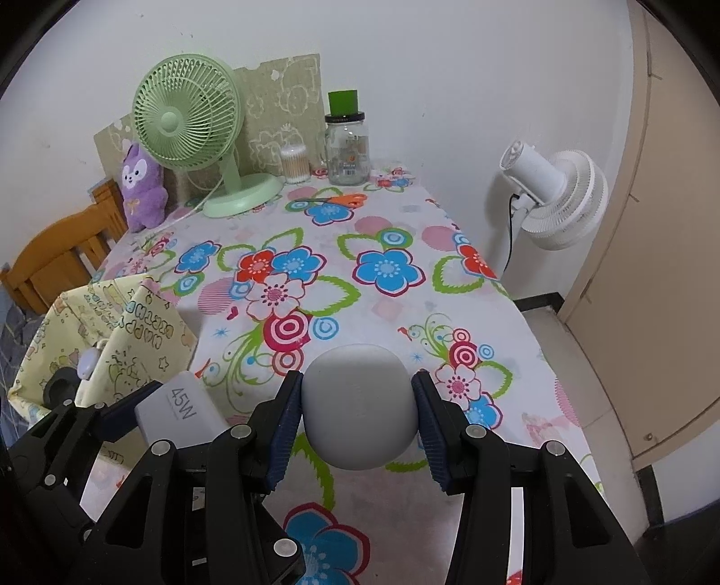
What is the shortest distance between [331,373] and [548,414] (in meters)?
0.194

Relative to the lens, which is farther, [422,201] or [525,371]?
[422,201]

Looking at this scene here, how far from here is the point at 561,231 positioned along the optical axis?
470mm

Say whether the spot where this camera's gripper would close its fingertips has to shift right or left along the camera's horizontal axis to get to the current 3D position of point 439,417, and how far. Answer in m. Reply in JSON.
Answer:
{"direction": "right", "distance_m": 0.026}

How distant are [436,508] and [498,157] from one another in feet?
2.587

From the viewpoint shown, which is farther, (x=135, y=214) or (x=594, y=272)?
(x=594, y=272)

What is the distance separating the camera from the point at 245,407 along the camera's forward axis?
0.207m

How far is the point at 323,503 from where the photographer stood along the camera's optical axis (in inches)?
6.07

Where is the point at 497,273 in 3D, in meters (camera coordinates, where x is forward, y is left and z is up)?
(0.923, -0.514, 0.126)

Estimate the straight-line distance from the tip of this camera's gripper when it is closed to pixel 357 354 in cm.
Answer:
2.2

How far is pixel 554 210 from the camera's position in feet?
1.595

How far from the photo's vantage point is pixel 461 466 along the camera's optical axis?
6.5 cm

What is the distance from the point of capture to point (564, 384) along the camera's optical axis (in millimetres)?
896

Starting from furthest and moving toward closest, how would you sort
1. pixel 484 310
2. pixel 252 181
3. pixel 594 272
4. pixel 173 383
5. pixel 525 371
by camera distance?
pixel 594 272, pixel 252 181, pixel 484 310, pixel 525 371, pixel 173 383

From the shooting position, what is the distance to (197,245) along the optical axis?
39.1 centimetres

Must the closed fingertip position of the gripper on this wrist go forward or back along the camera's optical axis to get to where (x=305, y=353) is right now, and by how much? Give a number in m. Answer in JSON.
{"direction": "forward", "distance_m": 0.112}

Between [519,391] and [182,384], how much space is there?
0.243 m

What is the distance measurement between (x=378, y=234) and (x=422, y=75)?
0.442 m

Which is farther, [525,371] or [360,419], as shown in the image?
[525,371]

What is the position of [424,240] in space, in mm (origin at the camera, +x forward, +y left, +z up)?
(350, -88, 89)

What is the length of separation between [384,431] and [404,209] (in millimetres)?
381

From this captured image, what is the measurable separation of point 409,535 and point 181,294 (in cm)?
36.0

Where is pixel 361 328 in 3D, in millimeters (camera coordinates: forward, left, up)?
(257, -4, -19)

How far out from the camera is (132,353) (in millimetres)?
155

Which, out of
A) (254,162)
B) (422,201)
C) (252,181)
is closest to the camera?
(422,201)

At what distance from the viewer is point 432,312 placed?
264 millimetres

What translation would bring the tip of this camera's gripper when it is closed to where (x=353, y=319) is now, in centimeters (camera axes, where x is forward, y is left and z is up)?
(13.6, 0.5, 2.6)
